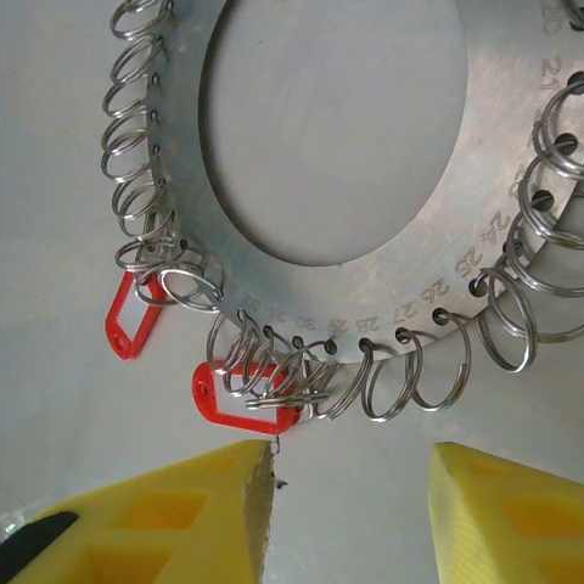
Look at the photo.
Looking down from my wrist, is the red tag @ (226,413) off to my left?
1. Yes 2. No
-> 1
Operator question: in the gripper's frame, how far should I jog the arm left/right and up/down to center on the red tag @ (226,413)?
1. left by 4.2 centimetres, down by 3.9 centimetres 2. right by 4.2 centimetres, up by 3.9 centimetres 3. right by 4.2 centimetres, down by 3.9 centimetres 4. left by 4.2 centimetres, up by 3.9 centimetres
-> 1
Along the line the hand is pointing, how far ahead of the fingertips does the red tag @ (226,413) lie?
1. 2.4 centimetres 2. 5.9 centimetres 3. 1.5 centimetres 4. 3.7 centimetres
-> 2
